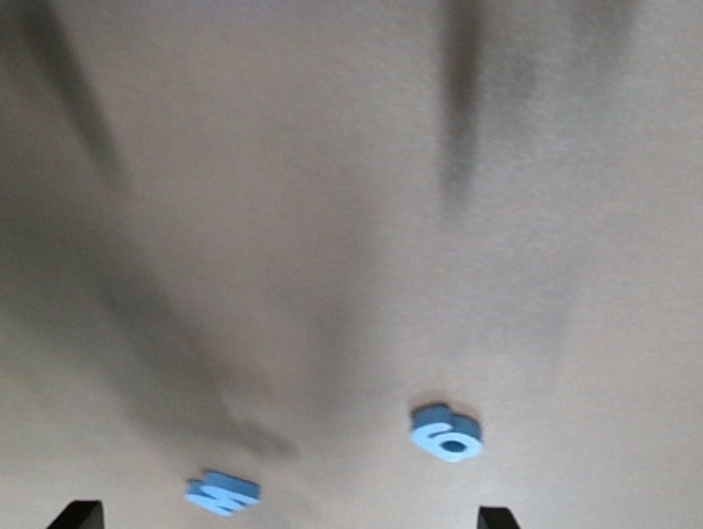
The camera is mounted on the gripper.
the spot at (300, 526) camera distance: 38 cm
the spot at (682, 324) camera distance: 21 cm
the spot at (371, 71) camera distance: 15 cm
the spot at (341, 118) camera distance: 16 cm
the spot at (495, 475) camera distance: 30 cm
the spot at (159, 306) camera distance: 23 cm
